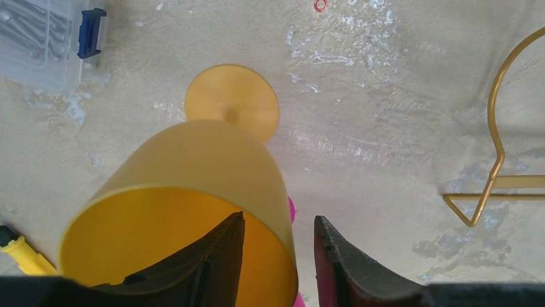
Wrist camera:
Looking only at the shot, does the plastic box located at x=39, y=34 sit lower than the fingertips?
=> No.
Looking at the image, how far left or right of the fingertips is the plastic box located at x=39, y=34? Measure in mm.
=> Left by 150 millimeters.
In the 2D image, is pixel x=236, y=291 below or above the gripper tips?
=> Below.
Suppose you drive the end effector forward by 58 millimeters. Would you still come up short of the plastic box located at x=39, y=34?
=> Yes.
